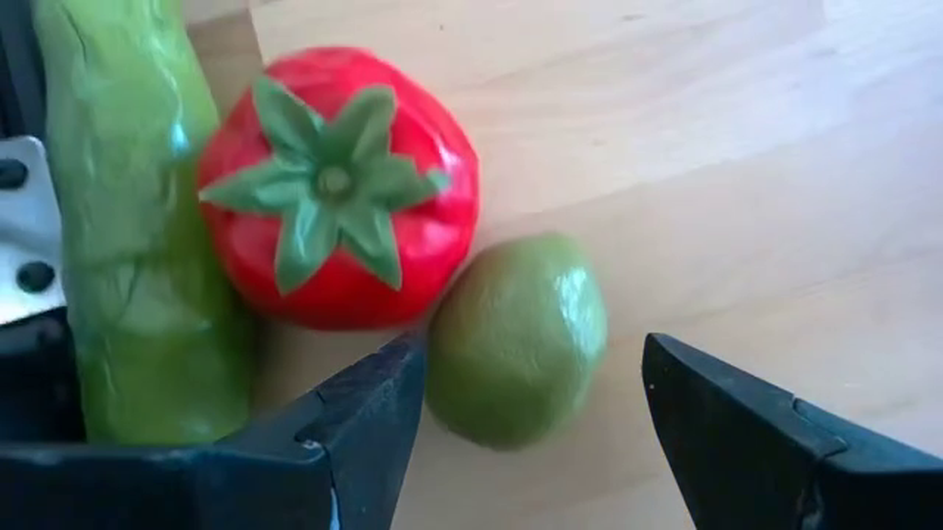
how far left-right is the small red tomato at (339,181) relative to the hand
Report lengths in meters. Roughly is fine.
left: 0.04 m

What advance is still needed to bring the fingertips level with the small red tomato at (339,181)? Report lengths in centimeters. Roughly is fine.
approximately 2 cm

